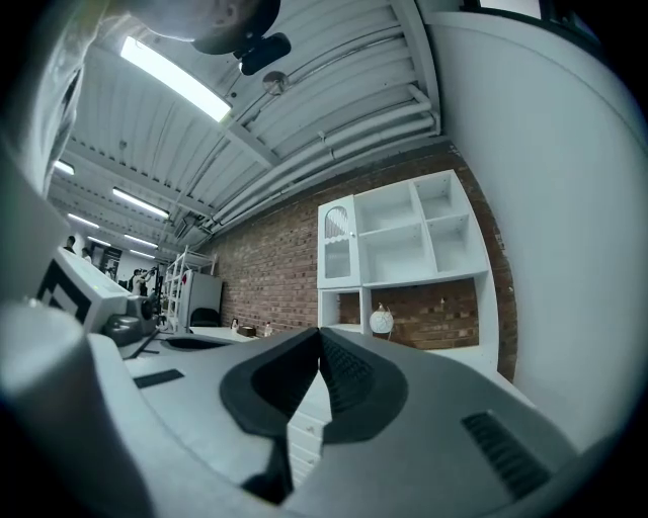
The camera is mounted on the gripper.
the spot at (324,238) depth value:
1.08 metres
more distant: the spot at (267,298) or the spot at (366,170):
The spot at (267,298)
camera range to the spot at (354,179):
1.50 metres
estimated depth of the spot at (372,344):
0.08 metres
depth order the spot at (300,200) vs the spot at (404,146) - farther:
The spot at (300,200)
